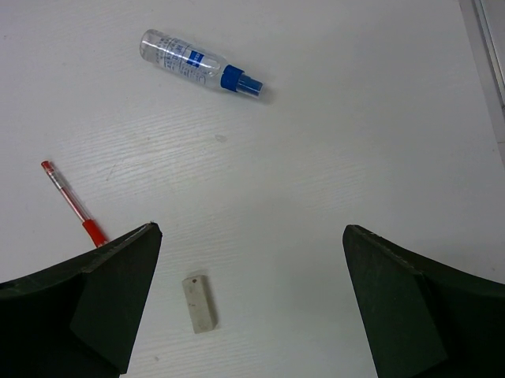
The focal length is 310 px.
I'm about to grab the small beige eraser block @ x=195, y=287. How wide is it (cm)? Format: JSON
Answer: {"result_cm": 2.2}
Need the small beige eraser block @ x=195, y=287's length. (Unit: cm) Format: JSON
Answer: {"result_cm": 5.4}
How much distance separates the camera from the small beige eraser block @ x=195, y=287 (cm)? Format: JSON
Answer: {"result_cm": 30.4}
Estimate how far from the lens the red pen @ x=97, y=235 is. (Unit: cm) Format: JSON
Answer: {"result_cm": 32.4}
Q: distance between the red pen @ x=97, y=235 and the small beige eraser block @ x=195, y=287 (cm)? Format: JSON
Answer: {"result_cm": 11.8}
